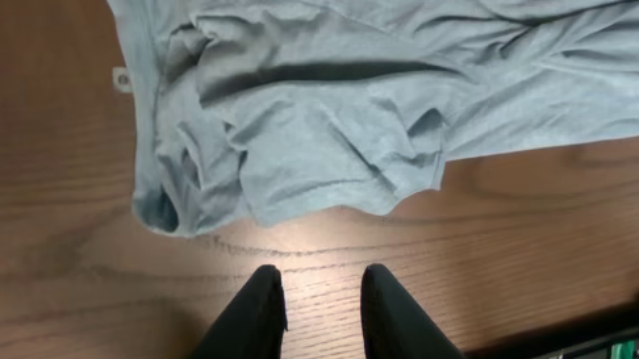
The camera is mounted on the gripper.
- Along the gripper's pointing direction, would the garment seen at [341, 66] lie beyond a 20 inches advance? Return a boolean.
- false
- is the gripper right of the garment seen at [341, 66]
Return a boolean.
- false
